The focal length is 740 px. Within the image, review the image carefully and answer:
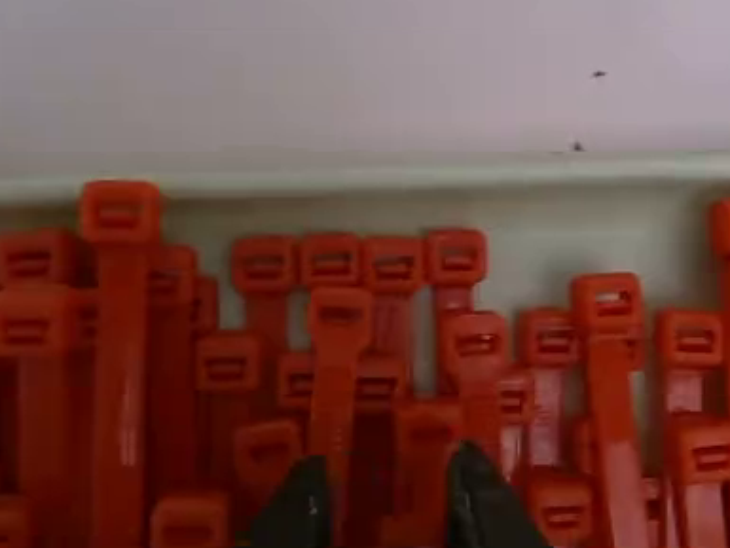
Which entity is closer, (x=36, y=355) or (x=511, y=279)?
(x=36, y=355)

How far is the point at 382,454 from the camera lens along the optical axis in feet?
0.354

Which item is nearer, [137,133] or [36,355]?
[36,355]

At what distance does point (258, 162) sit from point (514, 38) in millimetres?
47

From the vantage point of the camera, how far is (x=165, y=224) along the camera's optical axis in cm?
11.0

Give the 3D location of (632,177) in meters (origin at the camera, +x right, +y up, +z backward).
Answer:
(0.041, 0.015, -0.110)

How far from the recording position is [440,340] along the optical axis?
109 millimetres

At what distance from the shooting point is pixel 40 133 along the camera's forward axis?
0.377 ft

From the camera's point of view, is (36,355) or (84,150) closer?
(36,355)

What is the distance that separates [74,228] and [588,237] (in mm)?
76

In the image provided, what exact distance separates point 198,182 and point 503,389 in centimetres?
5.3

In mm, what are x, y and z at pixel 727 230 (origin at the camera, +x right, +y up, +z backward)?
(53, 6, -106)

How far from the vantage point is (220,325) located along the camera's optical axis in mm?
111

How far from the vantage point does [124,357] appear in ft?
0.319

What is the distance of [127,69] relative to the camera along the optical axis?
11.6cm

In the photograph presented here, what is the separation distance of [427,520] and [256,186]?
0.052 metres

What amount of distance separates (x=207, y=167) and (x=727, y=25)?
0.298ft

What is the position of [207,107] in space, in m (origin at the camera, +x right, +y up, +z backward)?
(-0.025, 0.027, -0.117)

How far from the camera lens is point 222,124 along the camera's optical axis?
0.382ft

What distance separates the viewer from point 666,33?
4.78 inches
